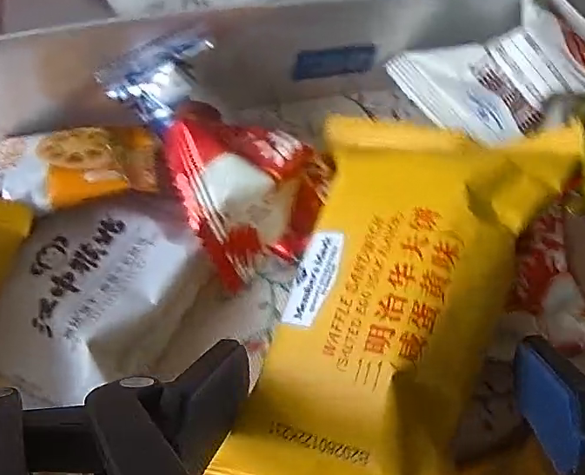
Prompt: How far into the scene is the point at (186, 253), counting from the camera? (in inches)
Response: 6.9

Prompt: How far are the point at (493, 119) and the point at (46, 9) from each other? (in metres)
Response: 0.190

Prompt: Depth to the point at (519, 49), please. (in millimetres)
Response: 202

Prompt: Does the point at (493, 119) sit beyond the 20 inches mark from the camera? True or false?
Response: false

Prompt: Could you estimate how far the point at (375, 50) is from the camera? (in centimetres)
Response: 22.8

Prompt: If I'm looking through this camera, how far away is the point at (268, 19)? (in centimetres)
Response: 20.1

